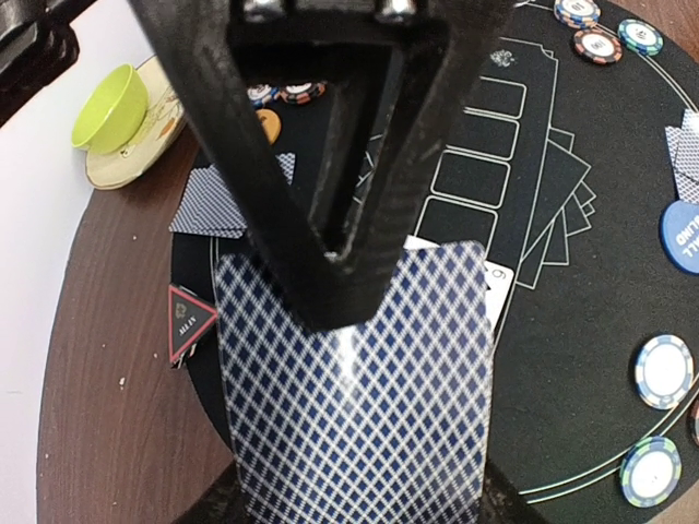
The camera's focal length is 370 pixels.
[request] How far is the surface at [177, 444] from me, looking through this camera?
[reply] 9.6 inches
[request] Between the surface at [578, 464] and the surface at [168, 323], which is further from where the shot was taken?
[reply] The surface at [168, 323]
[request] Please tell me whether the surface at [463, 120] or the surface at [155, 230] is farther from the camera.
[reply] The surface at [155, 230]
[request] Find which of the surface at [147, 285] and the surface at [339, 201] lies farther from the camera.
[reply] The surface at [147, 285]
